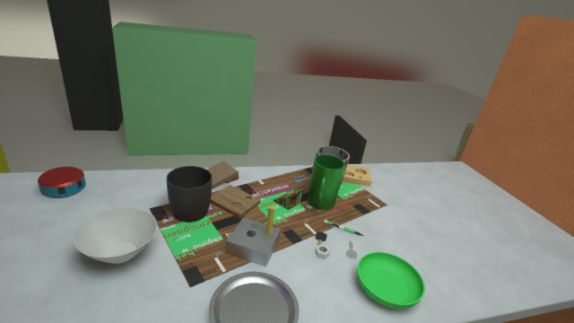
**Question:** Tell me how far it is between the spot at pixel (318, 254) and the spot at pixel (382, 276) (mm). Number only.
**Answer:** 126

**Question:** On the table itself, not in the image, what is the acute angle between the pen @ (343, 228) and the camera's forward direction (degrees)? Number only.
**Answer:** 70

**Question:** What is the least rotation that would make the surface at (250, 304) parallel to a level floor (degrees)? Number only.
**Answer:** 0

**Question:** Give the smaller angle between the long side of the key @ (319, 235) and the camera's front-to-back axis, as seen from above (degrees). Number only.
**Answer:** 12

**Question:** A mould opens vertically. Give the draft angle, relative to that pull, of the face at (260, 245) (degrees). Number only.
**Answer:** 90

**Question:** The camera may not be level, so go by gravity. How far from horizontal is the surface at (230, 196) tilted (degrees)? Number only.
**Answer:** 0

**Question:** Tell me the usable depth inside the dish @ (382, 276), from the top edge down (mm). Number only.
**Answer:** 25

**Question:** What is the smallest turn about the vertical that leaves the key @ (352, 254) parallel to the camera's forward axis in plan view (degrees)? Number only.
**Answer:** 3

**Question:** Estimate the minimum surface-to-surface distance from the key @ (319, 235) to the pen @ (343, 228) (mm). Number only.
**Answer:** 34

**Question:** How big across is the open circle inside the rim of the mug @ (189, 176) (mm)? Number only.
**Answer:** 85

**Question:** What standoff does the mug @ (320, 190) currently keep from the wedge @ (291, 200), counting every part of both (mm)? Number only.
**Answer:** 20

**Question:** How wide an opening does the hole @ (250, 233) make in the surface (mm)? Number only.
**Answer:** 18

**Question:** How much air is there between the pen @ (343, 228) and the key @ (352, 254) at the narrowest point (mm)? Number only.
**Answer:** 26

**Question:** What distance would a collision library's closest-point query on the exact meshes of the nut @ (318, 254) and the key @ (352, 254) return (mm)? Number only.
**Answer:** 38

